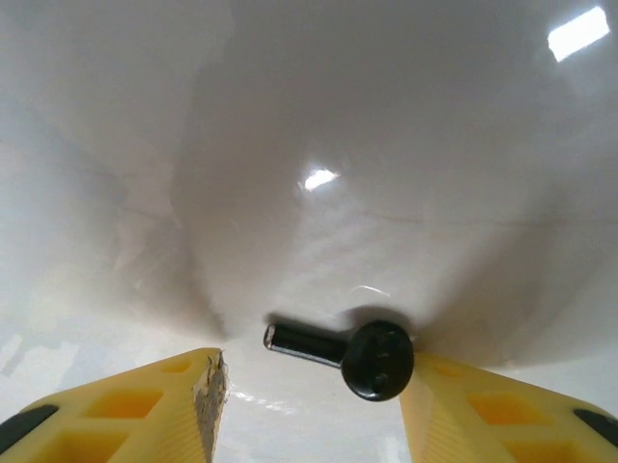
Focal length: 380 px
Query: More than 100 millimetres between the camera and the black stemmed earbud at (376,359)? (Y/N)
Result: N
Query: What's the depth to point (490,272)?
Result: Roughly 67 millimetres from the viewpoint.
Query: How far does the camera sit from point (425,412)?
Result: The camera is 76 millimetres from point (425,412).
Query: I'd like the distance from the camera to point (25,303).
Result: Maybe 101 millimetres.
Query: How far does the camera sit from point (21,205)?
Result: About 74 millimetres.
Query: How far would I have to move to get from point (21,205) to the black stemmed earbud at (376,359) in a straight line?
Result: Best guess: 77 millimetres.
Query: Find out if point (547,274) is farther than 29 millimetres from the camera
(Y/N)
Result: Y
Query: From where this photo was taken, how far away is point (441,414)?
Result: About 67 millimetres.
